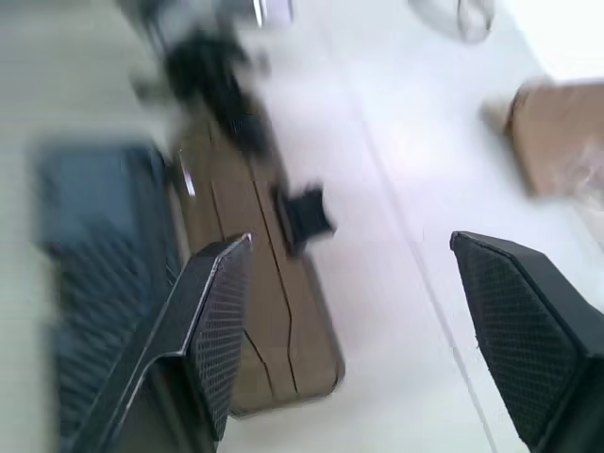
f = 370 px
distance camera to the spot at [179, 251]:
26.4 centimeters
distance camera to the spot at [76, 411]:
20.6 centimeters
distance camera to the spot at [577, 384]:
5.7 centimeters
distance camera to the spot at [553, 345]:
6.1 centimeters
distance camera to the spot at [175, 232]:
26.7 centimeters
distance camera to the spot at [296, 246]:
28.5 centimeters
